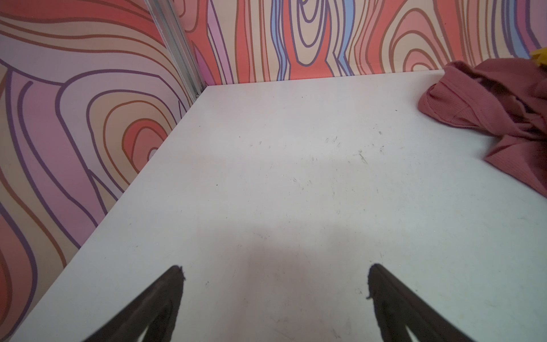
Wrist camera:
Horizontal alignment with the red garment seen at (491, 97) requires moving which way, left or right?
right
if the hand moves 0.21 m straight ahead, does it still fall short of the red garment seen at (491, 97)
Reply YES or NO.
NO
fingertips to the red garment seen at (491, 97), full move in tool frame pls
0.234 m right; 0.059 m up; 0.149 m forward
